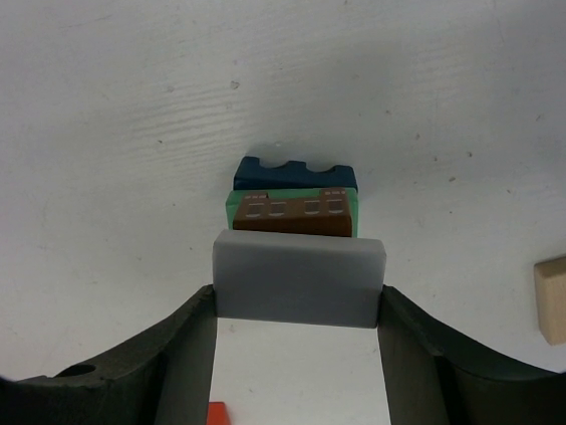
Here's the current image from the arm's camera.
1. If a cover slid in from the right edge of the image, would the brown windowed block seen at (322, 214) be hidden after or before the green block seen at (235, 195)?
before
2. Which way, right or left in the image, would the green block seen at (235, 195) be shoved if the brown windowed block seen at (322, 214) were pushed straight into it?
left
